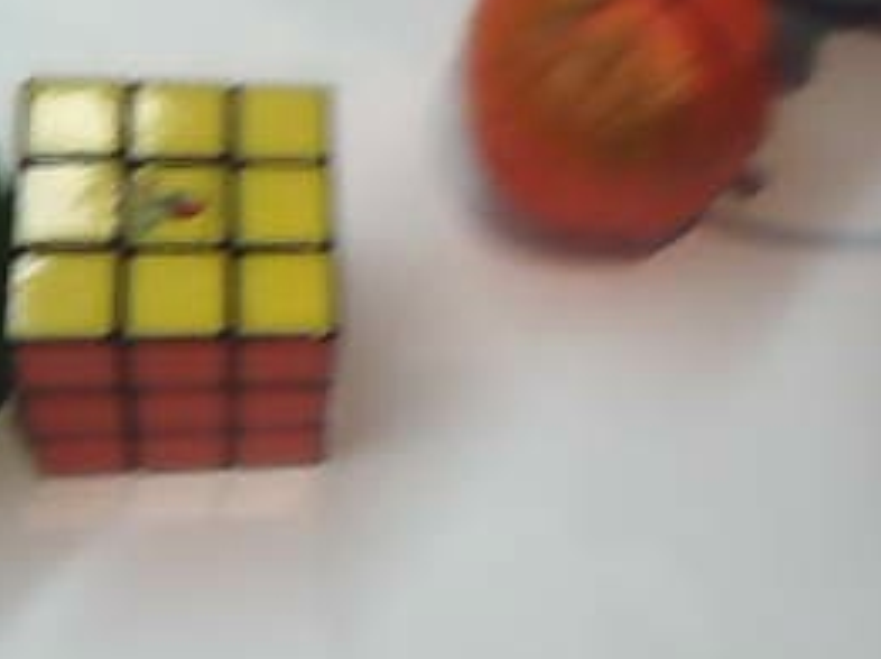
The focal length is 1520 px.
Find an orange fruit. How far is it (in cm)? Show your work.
Pixel: (617, 58)
Edges: (469, 65), (771, 65)
Size in the image = 771 − 469 = 302 px
Real size ≈ 6.7 cm
Depth = focal length × real size ÷ size in the image = 1520 × 6.7 ÷ 302 = 33.7 cm
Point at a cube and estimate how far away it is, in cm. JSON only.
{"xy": [176, 304], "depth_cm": 27.0}
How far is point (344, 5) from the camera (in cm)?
38.3
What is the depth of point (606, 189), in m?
0.33
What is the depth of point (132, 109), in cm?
28.7
